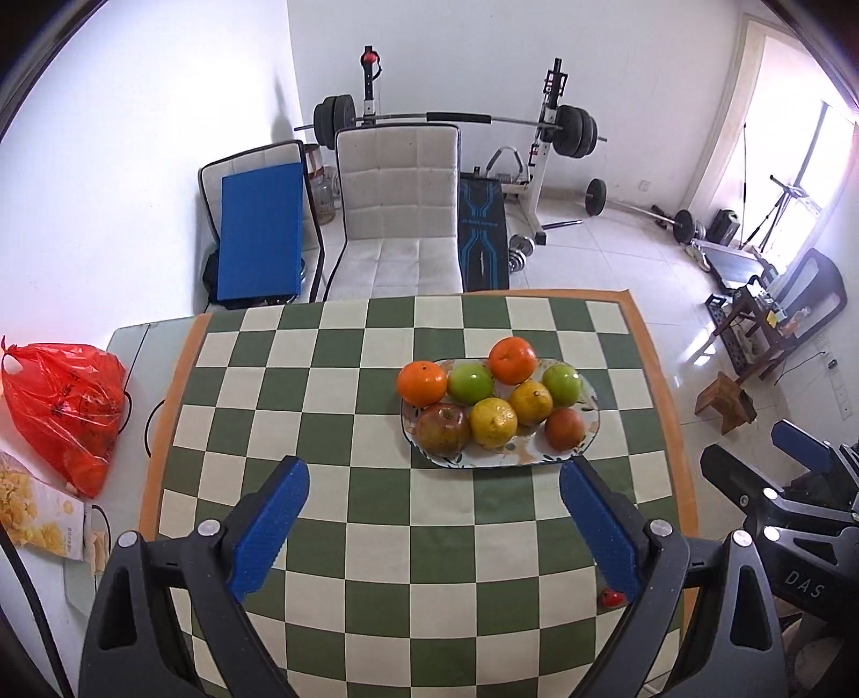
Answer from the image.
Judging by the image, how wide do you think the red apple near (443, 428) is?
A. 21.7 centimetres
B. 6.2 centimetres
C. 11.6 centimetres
B.
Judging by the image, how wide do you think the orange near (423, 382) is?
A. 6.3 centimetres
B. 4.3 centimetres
A.
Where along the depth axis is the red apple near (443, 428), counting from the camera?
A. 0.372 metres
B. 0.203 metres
A.
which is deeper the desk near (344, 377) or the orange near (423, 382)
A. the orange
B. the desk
B.
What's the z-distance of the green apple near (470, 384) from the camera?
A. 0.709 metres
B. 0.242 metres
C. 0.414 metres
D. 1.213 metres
C.
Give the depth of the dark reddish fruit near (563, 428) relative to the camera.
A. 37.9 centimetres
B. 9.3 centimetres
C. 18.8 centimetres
A.
